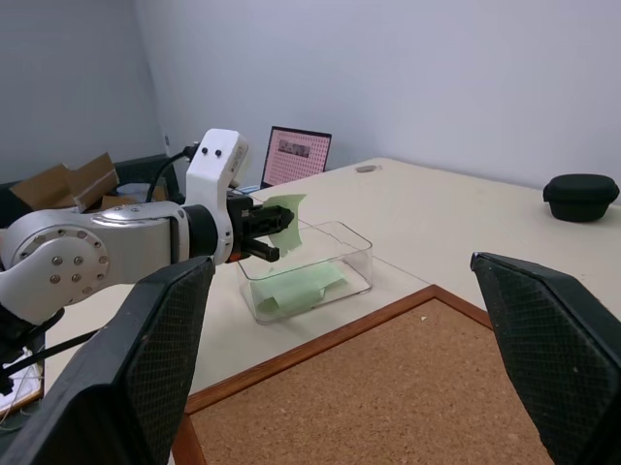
**Question:** How far away from the viewer does pixel (466, 407) sit, in cm? Round it.
**Answer:** Around 30 centimetres.

**Question:** From the camera's viewpoint, is pixel (571, 303) closer in than pixel (134, 251)? Write 1 for yes and 0 for no.
**Answer:** 1

**Question:** What is the distance between pixel (466, 407) and pixel (560, 334), measured point to point, in cm? Round it.
**Answer:** Close to 28 centimetres.

**Question:** Pixel (18, 276) nearer to the lens than pixel (139, 217)? Write 1 for yes and 0 for no.
**Answer:** 1

**Question:** Work out how far pixel (560, 334) is from the camera's viewpoint. [cm] Round it.
**Answer:** The depth is 7 centimetres.

**Question:** If I'm looking through this camera, how far away is pixel (542, 406), in cm? Round it.
**Answer:** Depth: 7 centimetres.

**Question:** How far is it from pixel (18, 276) over to pixel (571, 303), in cm? Round it.
**Answer:** The distance is about 26 centimetres.

